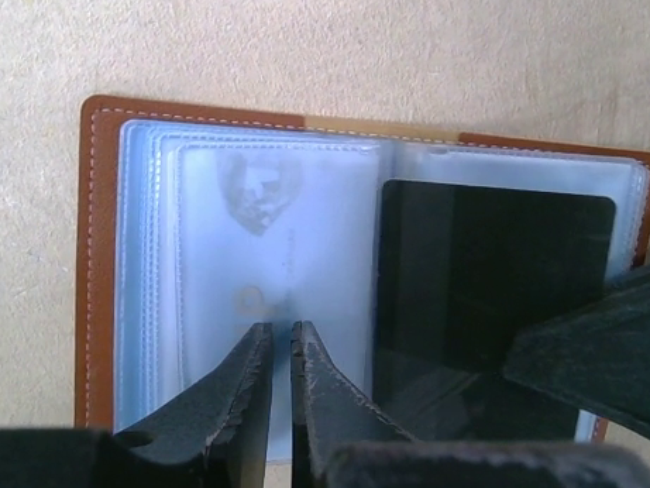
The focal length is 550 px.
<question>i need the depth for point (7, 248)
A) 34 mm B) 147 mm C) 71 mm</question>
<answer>B</answer>
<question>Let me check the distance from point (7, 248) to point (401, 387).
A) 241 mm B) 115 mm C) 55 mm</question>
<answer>B</answer>
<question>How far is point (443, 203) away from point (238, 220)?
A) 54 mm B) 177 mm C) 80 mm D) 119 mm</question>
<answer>A</answer>
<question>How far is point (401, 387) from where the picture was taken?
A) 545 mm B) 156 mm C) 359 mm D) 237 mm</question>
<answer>B</answer>
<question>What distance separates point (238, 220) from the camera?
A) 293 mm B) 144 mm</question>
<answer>B</answer>
